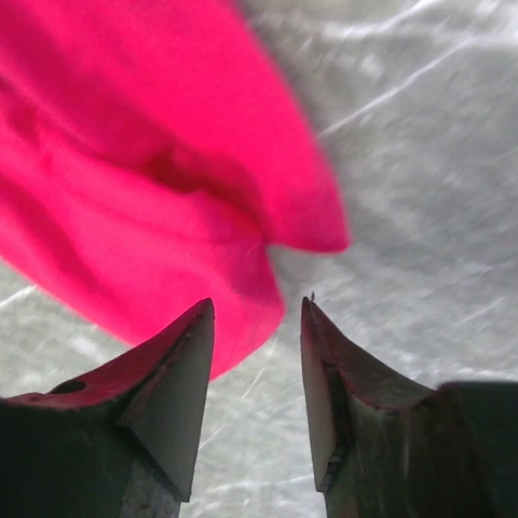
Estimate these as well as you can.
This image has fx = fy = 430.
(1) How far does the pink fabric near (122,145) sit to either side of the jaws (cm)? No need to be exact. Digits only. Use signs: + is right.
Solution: -5
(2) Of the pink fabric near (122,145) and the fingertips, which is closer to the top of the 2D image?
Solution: The pink fabric near (122,145).
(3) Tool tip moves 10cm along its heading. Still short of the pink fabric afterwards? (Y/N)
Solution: N.
